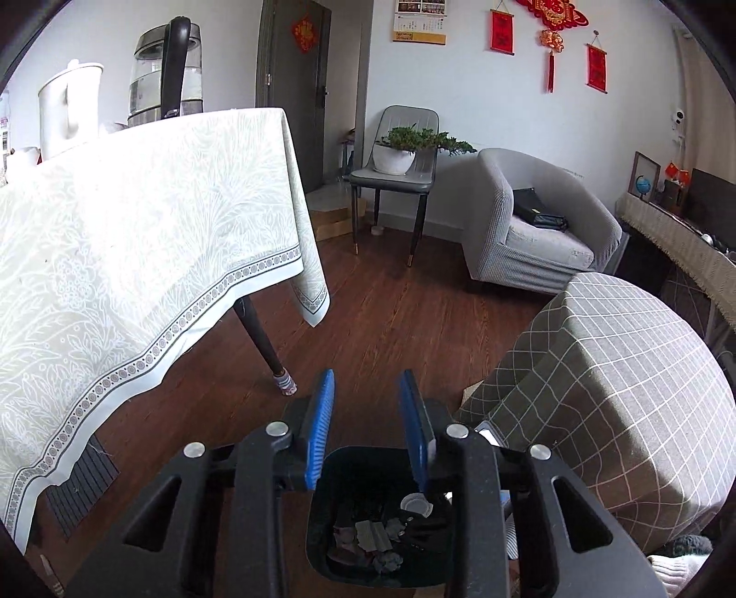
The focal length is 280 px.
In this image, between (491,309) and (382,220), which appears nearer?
(491,309)

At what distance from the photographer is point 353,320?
1.075 meters

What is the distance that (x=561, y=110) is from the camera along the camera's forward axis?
103.9 centimetres

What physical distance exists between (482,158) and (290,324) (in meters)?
1.109

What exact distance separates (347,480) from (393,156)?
1341 millimetres

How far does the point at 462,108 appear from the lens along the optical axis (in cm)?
126.9

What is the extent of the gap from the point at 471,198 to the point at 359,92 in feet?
3.266

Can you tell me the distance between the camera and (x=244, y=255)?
0.389m

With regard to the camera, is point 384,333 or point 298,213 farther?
point 384,333

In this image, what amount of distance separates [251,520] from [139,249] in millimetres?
292

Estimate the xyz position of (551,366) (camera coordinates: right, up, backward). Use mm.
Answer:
(218, -73, -274)

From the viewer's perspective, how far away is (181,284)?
293mm

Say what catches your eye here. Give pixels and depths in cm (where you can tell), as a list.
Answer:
- bin [322,506]
- scraps [375,541]: 42.2 cm

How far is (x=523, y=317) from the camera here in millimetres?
1134

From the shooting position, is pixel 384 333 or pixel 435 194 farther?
pixel 435 194

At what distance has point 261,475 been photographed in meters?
0.063

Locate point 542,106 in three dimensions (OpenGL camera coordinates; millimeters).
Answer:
(1012, 1136, -1076)

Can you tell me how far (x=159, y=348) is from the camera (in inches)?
10.45
